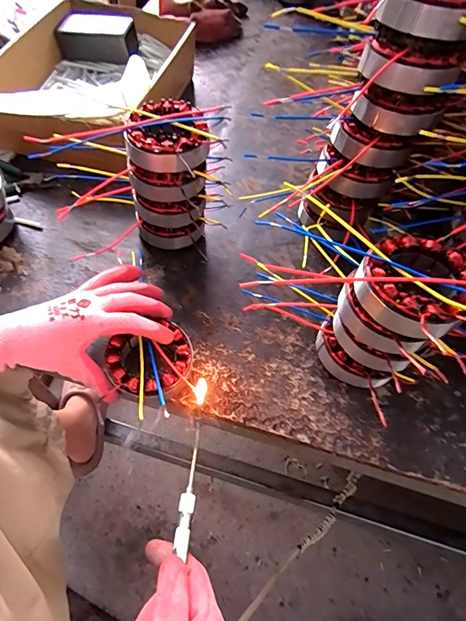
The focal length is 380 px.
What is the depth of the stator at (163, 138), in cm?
39.9
